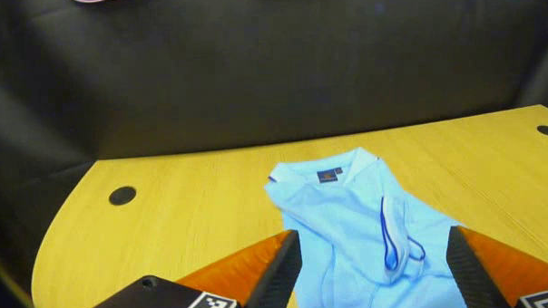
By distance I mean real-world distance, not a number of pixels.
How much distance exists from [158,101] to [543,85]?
35.55 inches

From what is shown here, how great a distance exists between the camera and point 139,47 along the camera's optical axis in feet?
1.40

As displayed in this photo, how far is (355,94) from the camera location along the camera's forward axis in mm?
493

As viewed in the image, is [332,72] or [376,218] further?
[332,72]

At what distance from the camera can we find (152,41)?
42.4 centimetres

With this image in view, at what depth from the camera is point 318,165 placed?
1.504ft

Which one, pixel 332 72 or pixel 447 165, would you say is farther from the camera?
pixel 332 72

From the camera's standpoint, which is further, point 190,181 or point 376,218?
point 190,181

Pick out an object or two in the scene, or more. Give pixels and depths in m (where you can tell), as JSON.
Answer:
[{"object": "collar", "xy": [329, 174], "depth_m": 0.431}, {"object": "sleeve", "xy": [388, 233]}, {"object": "shirt", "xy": [375, 292], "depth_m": 0.228}]

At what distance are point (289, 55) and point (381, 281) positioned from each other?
39.2 cm

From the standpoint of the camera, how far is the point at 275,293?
109 mm

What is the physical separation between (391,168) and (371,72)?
20.3cm

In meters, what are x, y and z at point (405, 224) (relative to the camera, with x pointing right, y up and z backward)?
(0.144, -0.097, -0.302)

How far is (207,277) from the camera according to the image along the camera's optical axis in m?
0.11

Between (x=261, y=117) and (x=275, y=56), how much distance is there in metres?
0.12

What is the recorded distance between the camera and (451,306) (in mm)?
188

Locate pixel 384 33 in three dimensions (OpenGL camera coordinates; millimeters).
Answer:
(180, 236, -432)

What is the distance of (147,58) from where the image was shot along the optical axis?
43.8 centimetres
